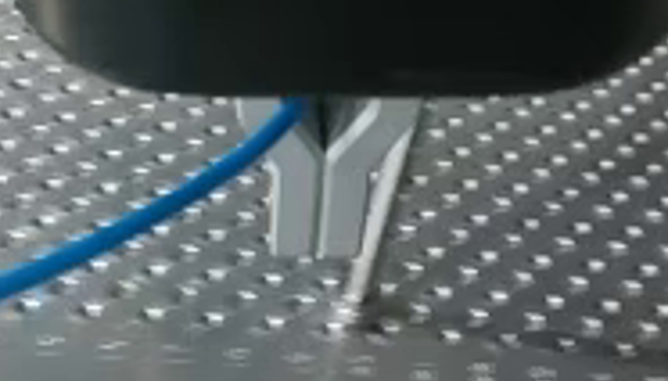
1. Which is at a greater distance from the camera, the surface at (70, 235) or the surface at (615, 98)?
surface at (615, 98)
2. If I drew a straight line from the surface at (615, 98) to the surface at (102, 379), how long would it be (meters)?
0.275
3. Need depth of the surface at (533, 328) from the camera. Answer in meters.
0.380
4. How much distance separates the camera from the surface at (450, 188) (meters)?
0.429
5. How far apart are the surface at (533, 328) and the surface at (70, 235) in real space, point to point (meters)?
0.162
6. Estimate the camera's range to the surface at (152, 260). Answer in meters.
0.370
